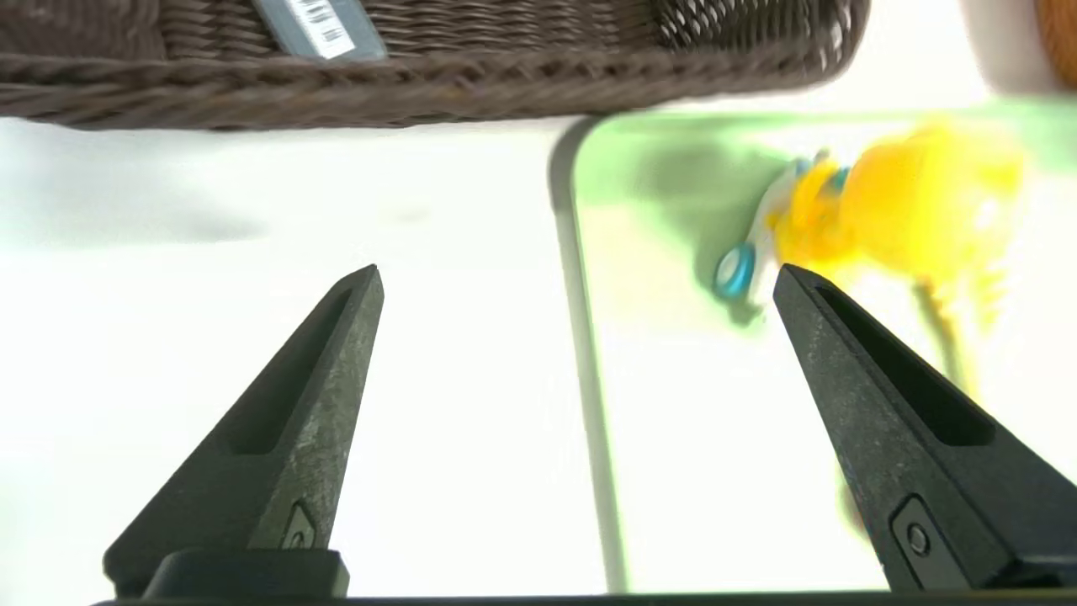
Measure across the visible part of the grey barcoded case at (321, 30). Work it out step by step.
Real size ≈ 4.2 cm
Edges: (271, 30), (376, 30)
Apparent size = 376 − 271 = 105 px
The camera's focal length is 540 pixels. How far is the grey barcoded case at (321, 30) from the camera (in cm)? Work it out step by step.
Distance from the camera = focal length × real size ÷ apparent size = 540 × 4.2 ÷ 105 = 21.6 cm
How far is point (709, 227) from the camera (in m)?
0.280
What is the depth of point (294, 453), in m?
0.074
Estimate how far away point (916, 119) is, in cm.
31.4
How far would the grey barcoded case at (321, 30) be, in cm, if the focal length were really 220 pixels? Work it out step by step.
Distance from the camera = focal length × real size ÷ apparent size = 220 × 4.2 ÷ 105 = 8.8 cm
